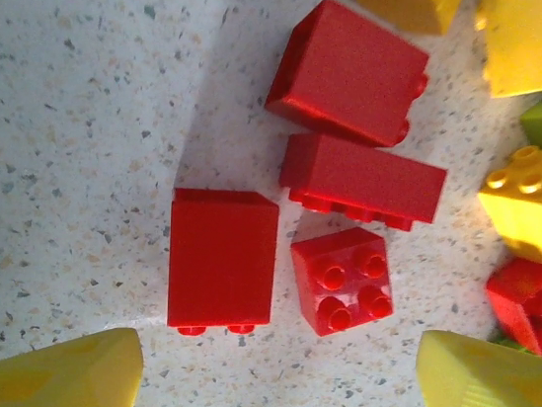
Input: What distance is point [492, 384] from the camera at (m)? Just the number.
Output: 0.064
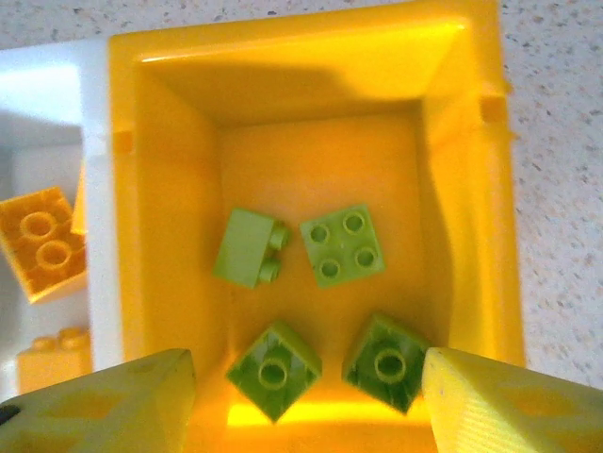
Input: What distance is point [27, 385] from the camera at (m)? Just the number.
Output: 0.168
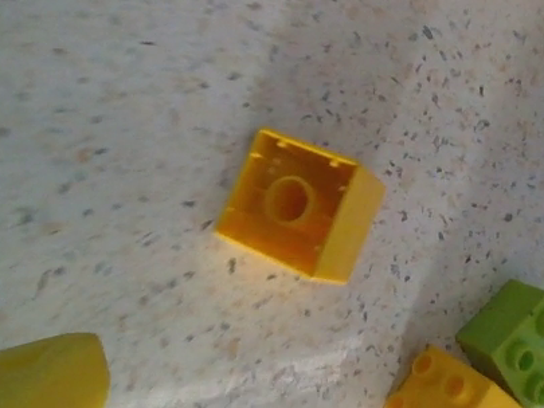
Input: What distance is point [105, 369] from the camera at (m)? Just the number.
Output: 0.101
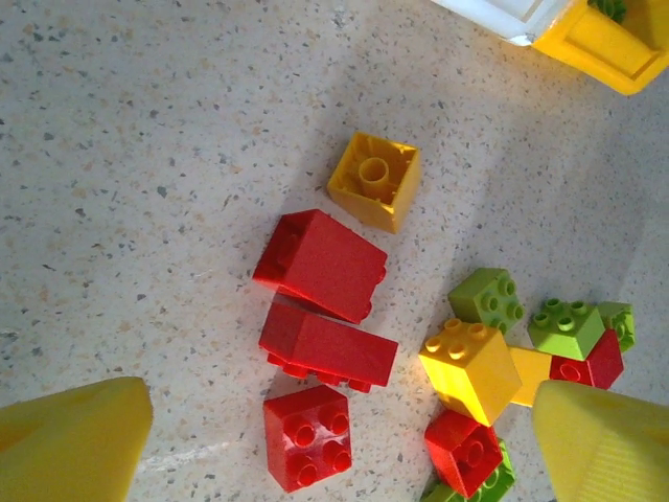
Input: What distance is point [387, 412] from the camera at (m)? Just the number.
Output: 0.209
